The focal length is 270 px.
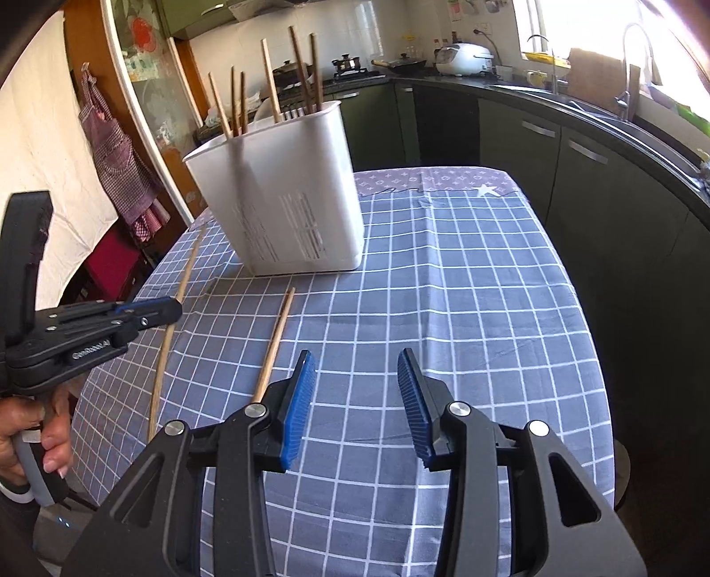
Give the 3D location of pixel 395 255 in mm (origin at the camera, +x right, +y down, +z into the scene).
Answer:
(44, -38, 276)

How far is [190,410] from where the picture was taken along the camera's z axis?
0.197 m

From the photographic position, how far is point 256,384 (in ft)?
0.673

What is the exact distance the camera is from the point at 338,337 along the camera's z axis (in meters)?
0.223

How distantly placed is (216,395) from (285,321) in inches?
3.70

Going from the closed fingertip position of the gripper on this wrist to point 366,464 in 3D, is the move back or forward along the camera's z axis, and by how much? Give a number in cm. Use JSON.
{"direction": "forward", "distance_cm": 2.2}

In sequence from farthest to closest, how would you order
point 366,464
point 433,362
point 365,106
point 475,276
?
1. point 365,106
2. point 475,276
3. point 433,362
4. point 366,464

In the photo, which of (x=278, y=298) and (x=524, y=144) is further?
(x=524, y=144)

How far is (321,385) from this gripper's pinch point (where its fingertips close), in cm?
7.9

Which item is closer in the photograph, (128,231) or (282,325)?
(282,325)

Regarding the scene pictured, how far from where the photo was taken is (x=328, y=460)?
0.513ft

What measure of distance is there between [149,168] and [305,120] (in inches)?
48.82

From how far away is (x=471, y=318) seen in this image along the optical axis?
207 mm

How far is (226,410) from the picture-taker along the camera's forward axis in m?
0.193

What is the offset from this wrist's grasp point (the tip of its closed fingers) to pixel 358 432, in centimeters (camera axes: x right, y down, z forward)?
(0.3, 5.7, 3.8)

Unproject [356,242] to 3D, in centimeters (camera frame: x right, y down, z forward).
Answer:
(0.4, -4.7, 25.3)

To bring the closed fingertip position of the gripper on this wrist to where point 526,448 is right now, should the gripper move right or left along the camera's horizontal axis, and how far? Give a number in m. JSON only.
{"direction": "right", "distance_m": 0.049}

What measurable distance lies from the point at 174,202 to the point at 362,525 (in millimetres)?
1357

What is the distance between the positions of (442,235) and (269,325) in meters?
0.202

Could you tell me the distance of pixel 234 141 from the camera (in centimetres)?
17.3

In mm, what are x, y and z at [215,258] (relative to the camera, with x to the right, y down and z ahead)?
(-195, -48, 352)

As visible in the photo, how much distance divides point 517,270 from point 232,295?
300 millimetres

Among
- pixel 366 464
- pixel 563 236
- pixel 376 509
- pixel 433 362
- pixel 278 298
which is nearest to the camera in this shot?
pixel 376 509

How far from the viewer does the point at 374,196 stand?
0.367 metres

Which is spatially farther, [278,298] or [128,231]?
[128,231]

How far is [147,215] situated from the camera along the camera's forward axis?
3.376 feet

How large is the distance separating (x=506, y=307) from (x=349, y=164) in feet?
0.600
